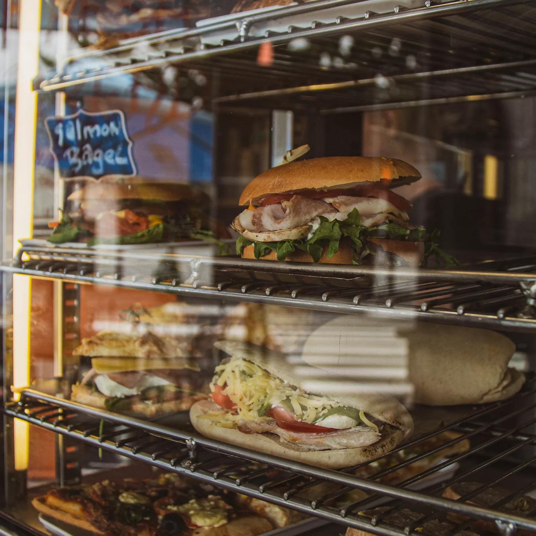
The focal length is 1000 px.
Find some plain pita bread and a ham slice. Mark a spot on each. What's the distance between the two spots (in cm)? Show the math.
Plain pita bread: at (434, 359), depth ~ 76.5 cm
Ham slice: at (320, 438), depth ~ 70.7 cm
Difference in the image plane ~ 10.3 cm
Depth difference = 76.5 - 70.7 = 5.8 cm
Total distance = sqrt(difference in the image plane**2 + depth difference**2) = sqrt(10.3**2 + 5.8**2) = 11.8 cm
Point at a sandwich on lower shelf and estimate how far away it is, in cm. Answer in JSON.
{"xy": [294, 412], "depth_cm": 73.0}
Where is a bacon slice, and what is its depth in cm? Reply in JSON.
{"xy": [283, 215], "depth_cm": 74.8}
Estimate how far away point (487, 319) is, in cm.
57.6
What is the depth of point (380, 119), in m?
0.884
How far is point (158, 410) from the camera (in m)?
0.824
